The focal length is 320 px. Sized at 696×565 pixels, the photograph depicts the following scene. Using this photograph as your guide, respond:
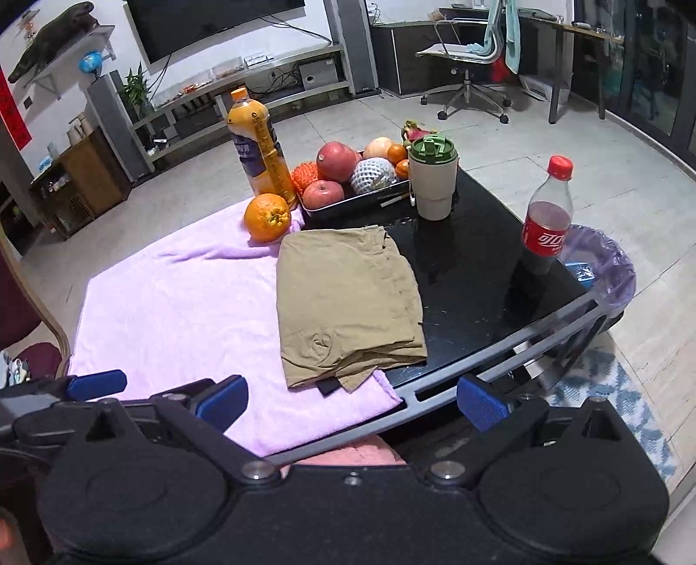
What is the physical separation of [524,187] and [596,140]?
0.998 meters

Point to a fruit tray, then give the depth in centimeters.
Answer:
[348,204], 63.9 centimeters

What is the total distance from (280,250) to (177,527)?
1.858 feet

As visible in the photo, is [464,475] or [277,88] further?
[277,88]

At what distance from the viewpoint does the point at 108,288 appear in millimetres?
678

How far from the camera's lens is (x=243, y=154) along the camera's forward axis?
57.5cm

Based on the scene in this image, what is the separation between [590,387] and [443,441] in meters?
0.443

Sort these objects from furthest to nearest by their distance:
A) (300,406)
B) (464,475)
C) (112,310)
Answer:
(112,310), (300,406), (464,475)

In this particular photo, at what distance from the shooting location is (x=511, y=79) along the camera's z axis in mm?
2153

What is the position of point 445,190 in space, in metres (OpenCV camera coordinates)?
(0.166, -0.203, 0.555)

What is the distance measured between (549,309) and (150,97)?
9.228ft

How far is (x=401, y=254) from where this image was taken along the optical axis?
1.877 feet

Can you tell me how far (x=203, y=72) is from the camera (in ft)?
5.908

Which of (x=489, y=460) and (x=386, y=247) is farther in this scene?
(x=386, y=247)

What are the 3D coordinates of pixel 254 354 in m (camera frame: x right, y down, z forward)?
(-0.158, 0.086, 0.487)

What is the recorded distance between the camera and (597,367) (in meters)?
0.707

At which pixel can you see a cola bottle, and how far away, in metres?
[547, 213], 0.338 metres

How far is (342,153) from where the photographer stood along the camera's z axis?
24.30 inches

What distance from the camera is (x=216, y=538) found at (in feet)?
0.126

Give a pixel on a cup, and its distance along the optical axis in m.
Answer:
(434, 178), 0.533 m
